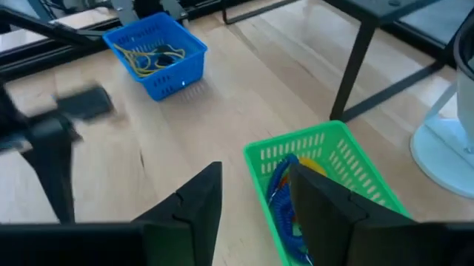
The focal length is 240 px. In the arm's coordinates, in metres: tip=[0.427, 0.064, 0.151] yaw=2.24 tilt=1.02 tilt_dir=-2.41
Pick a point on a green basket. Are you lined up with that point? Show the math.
Green basket: pixel (348, 158)
Where the gripper would land, going straight down: (261, 250)
Gap right in the picture ≈ 0.096 m
Gap up in the picture ≈ 0.081 m
Picture right, in the arm's axes = (cos(yaw), sin(yaw)) = (cos(2.24), sin(2.24)) = (-0.620, 0.784)
Picture up, in the arm's axes = (-sin(yaw), cos(yaw)) = (-0.784, -0.620)
Move = gap right × picture right + gap up × picture up = 0.096 × (-0.620, 0.784) + 0.081 × (-0.784, -0.620) = (-0.123, 0.025) m
Goal = tip + move = (0.427, 0.064) + (-0.123, 0.025) = (0.304, 0.089) m
Distance to move = √((-0.123)² + 0.025²) = 0.126 m
Lined up (within 0.02 m)? 0.126 ≥ 0.02, so no
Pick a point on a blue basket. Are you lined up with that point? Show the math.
Blue basket: pixel (157, 52)
Where the gripper would land, going straight down: (261, 250)
Gap right in the picture ≈ -0.168 m
Gap up in the picture ≈ 0.321 m
Picture right, in the arm's axes = (cos(yaw), sin(yaw)) = (cos(2.24), sin(2.24)) = (-0.620, 0.784)
Picture up, in the arm's axes = (-sin(yaw), cos(yaw)) = (-0.784, -0.620)
Move = gap right × picture right + gap up × picture up = -0.168 × (-0.620, 0.784) + 0.321 × (-0.784, -0.620) = (-0.148, -0.331) m
Goal = tip + move = (0.427, 0.064) + (-0.148, -0.331) = (0.279, -0.267) m
Distance to move = √((-0.148)² + (-0.331)²) = 0.363 m
Lined up (within 0.02 m)? 0.363 ≥ 0.02, so no
